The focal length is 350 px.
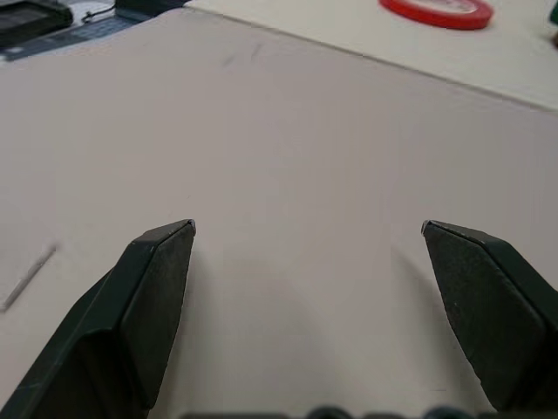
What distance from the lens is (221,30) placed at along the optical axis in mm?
270

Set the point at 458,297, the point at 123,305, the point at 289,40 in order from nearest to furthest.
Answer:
the point at 123,305 → the point at 458,297 → the point at 289,40

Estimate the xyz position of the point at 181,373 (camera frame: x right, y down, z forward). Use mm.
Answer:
(-25, 42, 89)

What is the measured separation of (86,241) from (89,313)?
0.064 metres

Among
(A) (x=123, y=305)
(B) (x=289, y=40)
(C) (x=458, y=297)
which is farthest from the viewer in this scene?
(B) (x=289, y=40)

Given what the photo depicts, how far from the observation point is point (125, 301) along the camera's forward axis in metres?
0.061

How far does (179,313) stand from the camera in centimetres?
8.5

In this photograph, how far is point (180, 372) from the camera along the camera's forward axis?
0.089 metres

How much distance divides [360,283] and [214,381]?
53 millimetres

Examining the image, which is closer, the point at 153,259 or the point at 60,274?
the point at 153,259

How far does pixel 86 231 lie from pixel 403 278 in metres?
0.108

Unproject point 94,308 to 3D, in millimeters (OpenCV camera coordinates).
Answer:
(-33, 17, 60)

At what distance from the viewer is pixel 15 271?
10.5 cm

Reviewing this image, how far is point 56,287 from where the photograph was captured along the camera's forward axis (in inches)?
4.04

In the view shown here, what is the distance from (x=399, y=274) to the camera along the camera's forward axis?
0.113 metres

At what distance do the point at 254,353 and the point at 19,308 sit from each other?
6.8 centimetres

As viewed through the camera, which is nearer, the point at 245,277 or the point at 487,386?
the point at 487,386

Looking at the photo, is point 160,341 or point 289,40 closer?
point 160,341

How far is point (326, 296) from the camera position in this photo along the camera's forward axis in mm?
107

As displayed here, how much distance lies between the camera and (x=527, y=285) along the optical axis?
6.4cm

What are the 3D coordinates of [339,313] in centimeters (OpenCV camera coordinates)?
(1.8, 3.1, 10.4)

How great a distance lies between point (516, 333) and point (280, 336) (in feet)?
0.189
